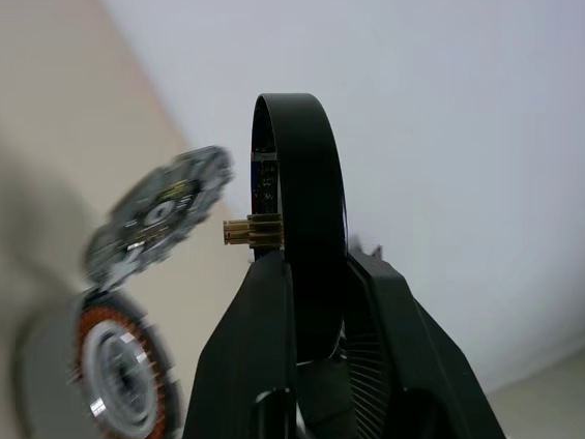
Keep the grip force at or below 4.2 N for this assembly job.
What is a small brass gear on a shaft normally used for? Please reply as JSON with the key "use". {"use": "meshing with other gears to transmit rotation"}
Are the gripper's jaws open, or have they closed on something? The gripper is closed on a black round part.
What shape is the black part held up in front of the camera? A round disc or ring
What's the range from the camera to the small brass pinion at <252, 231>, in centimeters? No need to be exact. 12 cm.
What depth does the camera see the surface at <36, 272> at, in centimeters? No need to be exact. 20 cm.
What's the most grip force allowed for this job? The grip force may be at most 4.2 N.
